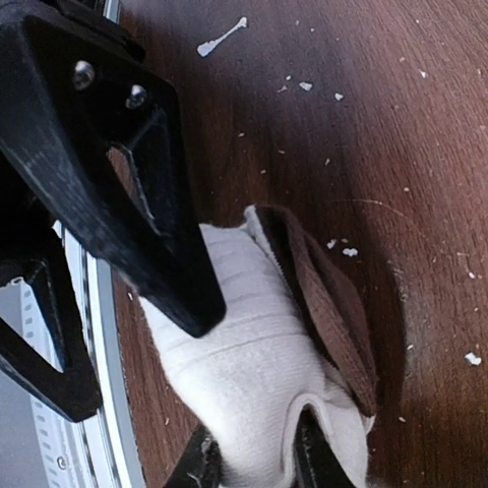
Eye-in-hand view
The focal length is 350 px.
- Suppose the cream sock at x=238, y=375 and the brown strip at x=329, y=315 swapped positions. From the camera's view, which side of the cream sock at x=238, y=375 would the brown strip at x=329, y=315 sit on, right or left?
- left
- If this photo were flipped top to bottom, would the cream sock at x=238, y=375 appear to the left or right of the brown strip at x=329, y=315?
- left
